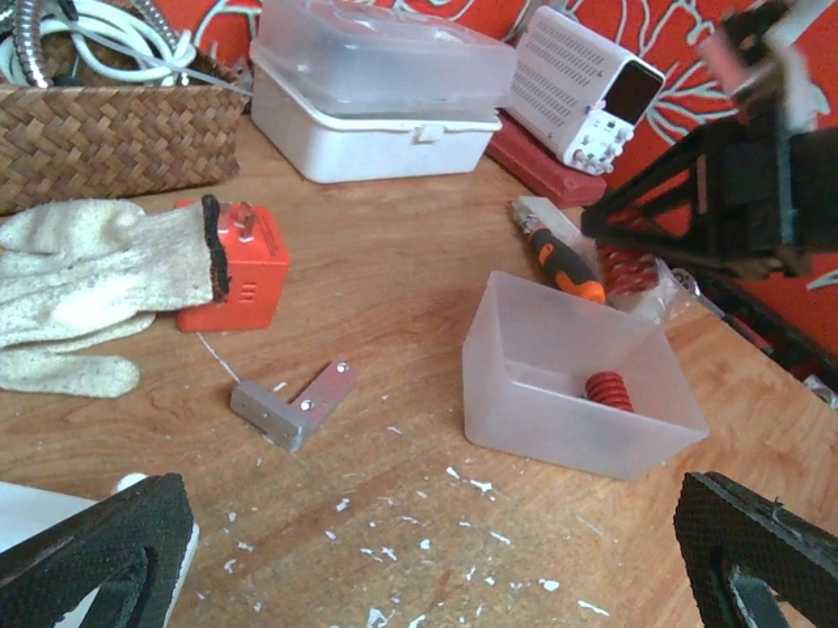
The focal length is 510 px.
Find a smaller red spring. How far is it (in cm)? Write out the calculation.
Pixel: (608, 391)
Endpoints: (585, 382), (628, 393)
Apparent size = sqrt((628 - 585)^2 + (393 - 382)^2) = 44 px
True size ≈ 3.2 cm
Depth = focal length * true size / apparent size = 510 * 3.2 / 44 = 37.1 cm
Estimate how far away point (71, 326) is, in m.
0.25
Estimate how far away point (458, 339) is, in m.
0.41
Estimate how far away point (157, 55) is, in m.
0.39
